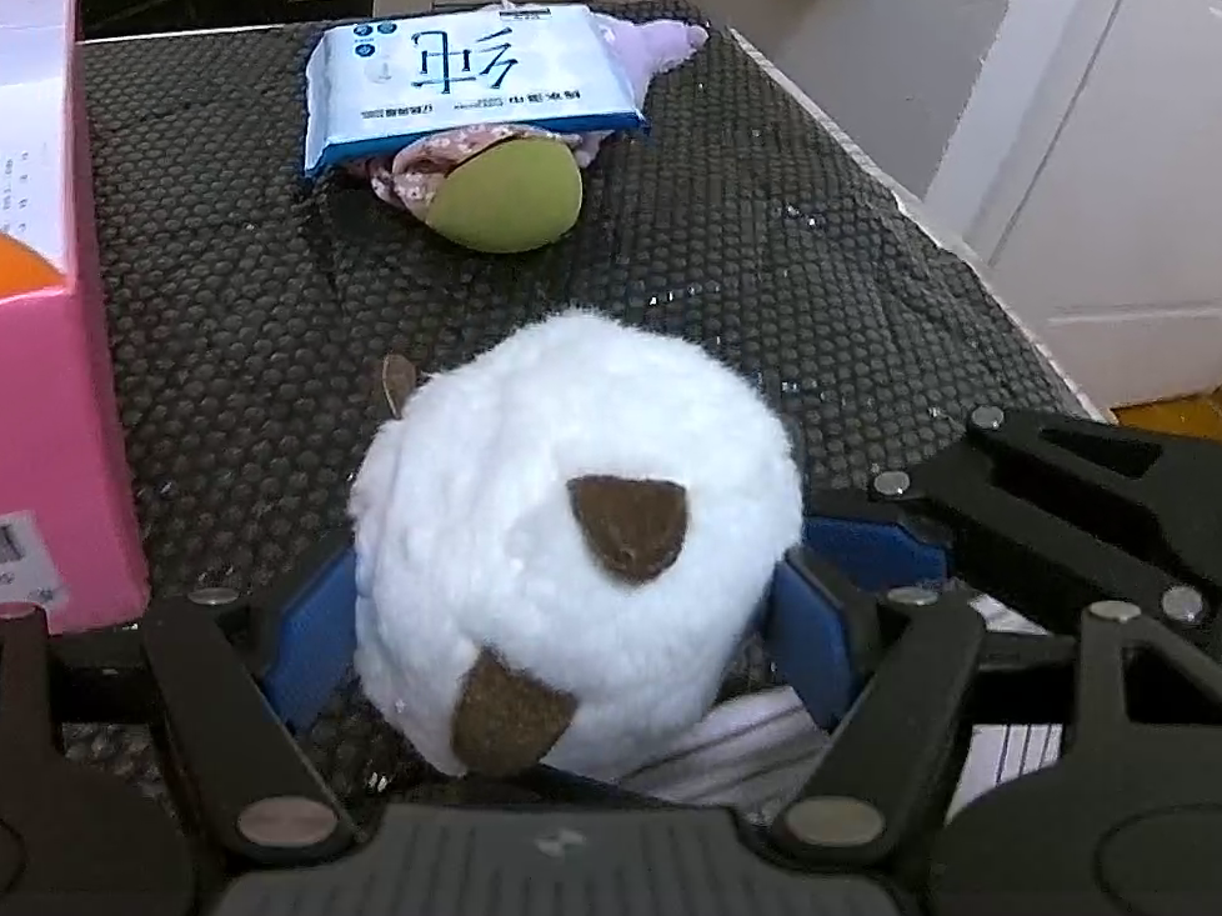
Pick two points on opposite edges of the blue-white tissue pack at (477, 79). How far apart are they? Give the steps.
True size ≈ 12.9 cm
Edges: (309, 103), (628, 58)
Size in the image = sqrt((628 - 309)^2 + (103 - 58)^2) = 322 px
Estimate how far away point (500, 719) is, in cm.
12.5
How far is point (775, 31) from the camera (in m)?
1.09
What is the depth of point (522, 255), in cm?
34.2
